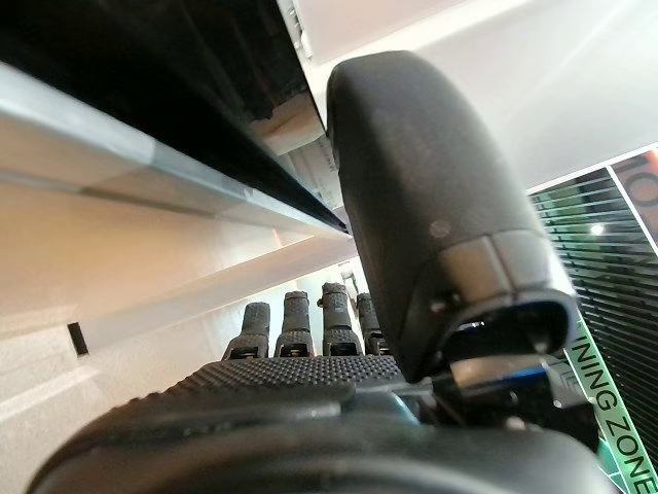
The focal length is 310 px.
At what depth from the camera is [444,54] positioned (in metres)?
0.654

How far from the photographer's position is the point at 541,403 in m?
0.047

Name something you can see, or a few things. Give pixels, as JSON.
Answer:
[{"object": "green-striped sign", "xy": [607, 237]}]
